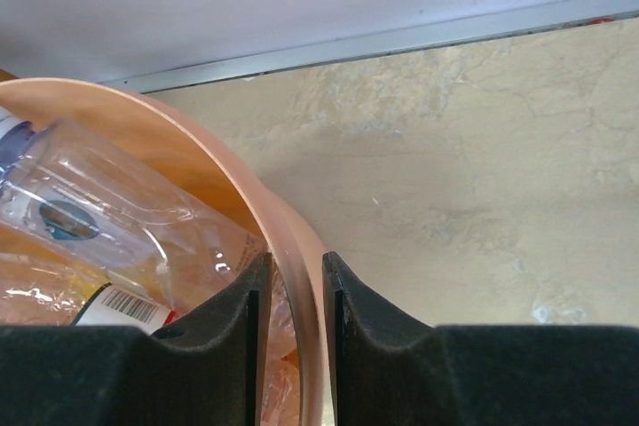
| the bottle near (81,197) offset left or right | left: 9 centimetres |
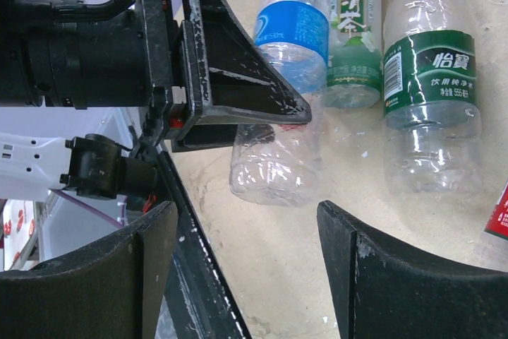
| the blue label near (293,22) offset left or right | right: 3 centimetres |
